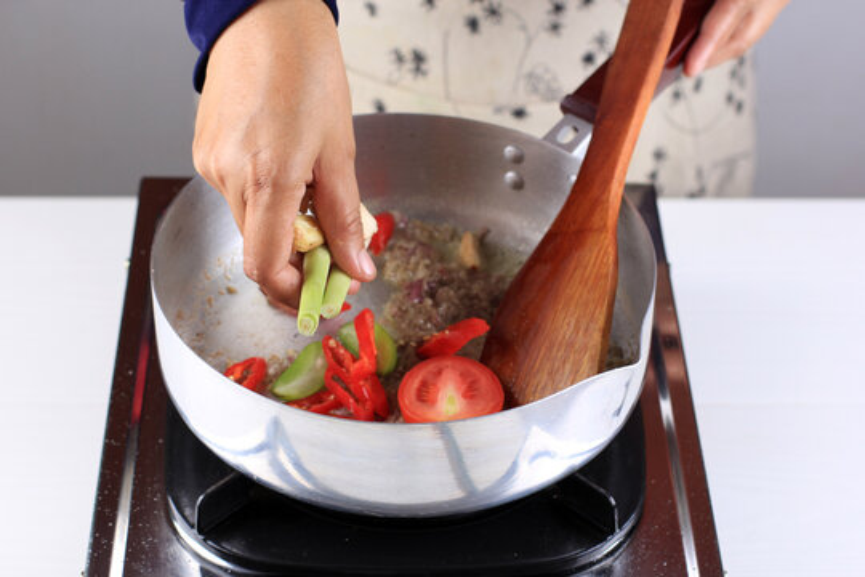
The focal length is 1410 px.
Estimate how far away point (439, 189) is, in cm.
82.3
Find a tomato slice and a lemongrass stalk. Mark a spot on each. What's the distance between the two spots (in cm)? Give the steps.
Tomato slice: at (449, 390), depth ≈ 64.4 cm
Lemongrass stalk: at (313, 289), depth ≈ 64.3 cm
Gap in the image plane ≈ 7.7 cm
Depth gap = 64.4 - 64.3 = 0.1 cm
Total distance = √(gap in the image plane² + depth gap²) = √(7.7² + 0.1²) = 7.7 cm
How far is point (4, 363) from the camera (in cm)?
73.1
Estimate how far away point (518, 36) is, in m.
0.893
